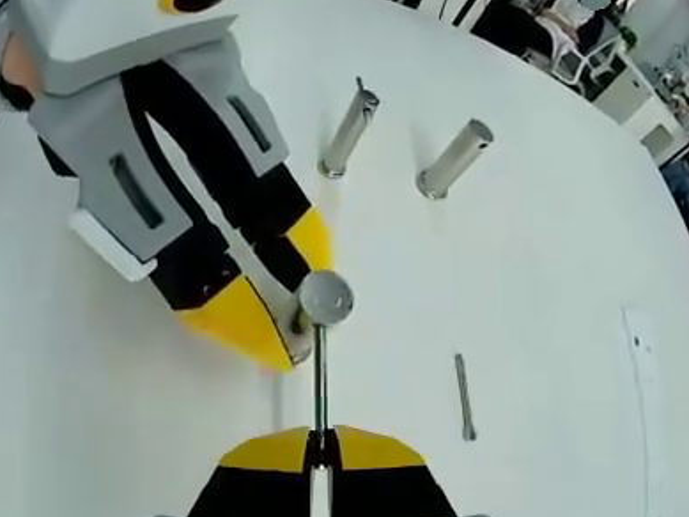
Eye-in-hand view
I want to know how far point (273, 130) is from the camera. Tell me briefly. 0.141 metres, roughly.
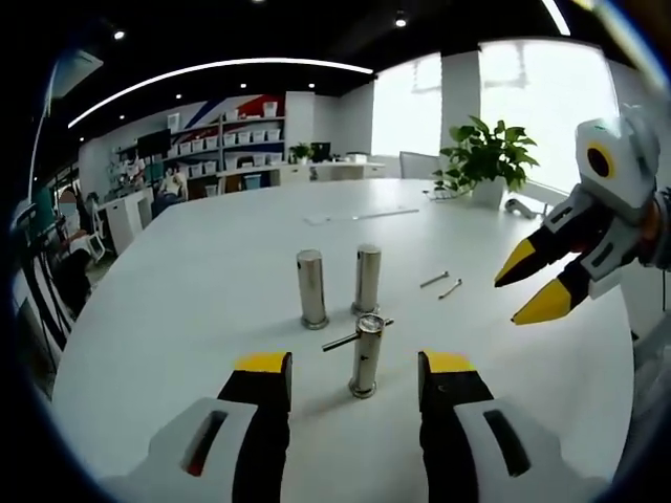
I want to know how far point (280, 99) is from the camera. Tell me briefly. 4.231 metres, roughly.
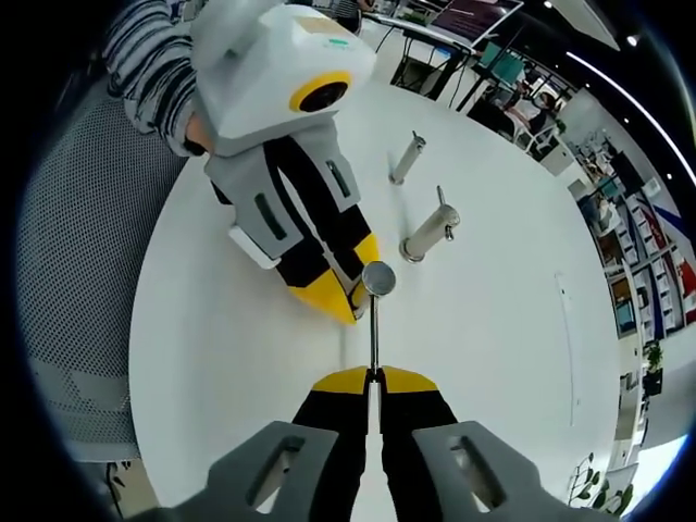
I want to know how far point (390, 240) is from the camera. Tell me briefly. 0.215 metres, roughly.
